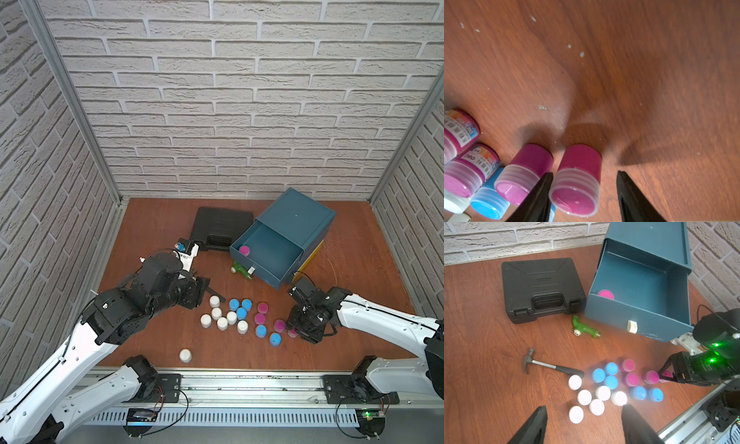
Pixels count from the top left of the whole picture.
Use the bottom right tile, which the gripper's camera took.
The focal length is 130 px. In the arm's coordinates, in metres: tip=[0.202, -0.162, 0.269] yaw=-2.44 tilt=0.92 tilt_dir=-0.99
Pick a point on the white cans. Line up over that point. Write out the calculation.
White cans: pixel (584, 397)
Going straight down, the gripper lands at: (569, 404)
Gap right in the image ≈ 0.034 m
Gap up in the image ≈ 0.014 m
Image right, in the arm's axes = (cos(yaw), sin(yaw)) = (cos(-2.44), sin(-2.44)) = (-0.764, -0.645)
Image up, in the arm's axes = (-sin(yaw), cos(yaw)) = (0.645, -0.764)
Move = gap right · image right + gap up · image up = 0.034 · (-0.764, -0.645) + 0.014 · (0.645, -0.764) = (-0.017, -0.033) m
Goal = tip + move = (0.202, -0.162) + (-0.017, -0.033) = (0.185, -0.195) m
Length of the move = √((-0.017)² + (-0.033)²) = 0.037 m
Lined up before moving (within 0.02 m)? 0.037 ≥ 0.02, so no
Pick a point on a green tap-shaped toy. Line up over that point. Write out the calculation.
Green tap-shaped toy: pixel (583, 328)
Going straight down, the gripper lands at: (569, 404)
Gap right in the image ≈ 0.033 m
Gap up in the image ≈ 0.201 m
Image right, in the arm's axes = (cos(yaw), sin(yaw)) = (cos(-2.44), sin(-2.44)) = (-0.764, -0.645)
Image up, in the arm's axes = (-sin(yaw), cos(yaw)) = (0.645, -0.764)
Move = gap right · image right + gap up · image up = 0.033 · (-0.764, -0.645) + 0.201 · (0.645, -0.764) = (0.104, -0.175) m
Goal = tip + move = (0.202, -0.162) + (0.104, -0.175) = (0.306, -0.337) m
Length of the move = √(0.104² + (-0.175)²) = 0.204 m
Lined up before moving (within 0.02 m)? 0.204 ≥ 0.02, so no
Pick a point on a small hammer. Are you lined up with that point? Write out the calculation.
Small hammer: pixel (552, 367)
Going straight down, the gripper lands at: (569, 404)
Gap right in the image ≈ -0.053 m
Gap up in the image ≈ 0.086 m
Image right, in the arm's axes = (cos(yaw), sin(yaw)) = (cos(-2.44), sin(-2.44)) = (-0.764, -0.645)
Image up, in the arm's axes = (-sin(yaw), cos(yaw)) = (0.645, -0.764)
Move = gap right · image right + gap up · image up = -0.053 · (-0.764, -0.645) + 0.086 · (0.645, -0.764) = (0.096, -0.032) m
Goal = tip + move = (0.202, -0.162) + (0.096, -0.032) = (0.298, -0.194) m
Length of the move = √(0.096² + (-0.032)²) = 0.101 m
Lined up (within 0.02 m)? 0.101 ≥ 0.02, so no
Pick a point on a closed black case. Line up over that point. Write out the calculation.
Closed black case: pixel (540, 286)
Going straight down, the gripper lands at: (569, 404)
Gap right in the image ≈ -0.107 m
Gap up in the image ≈ 0.303 m
Image right, in the arm's axes = (cos(yaw), sin(yaw)) = (cos(-2.44), sin(-2.44)) = (-0.764, -0.645)
Image up, in the arm's axes = (-sin(yaw), cos(yaw)) = (0.645, -0.764)
Move = gap right · image right + gap up · image up = -0.107 · (-0.764, -0.645) + 0.303 · (0.645, -0.764) = (0.277, -0.162) m
Goal = tip + move = (0.202, -0.162) + (0.277, -0.162) = (0.479, -0.324) m
Length of the move = √(0.277² + (-0.162)²) = 0.321 m
Lined up before moving (within 0.02 m)? 0.321 ≥ 0.02, so no
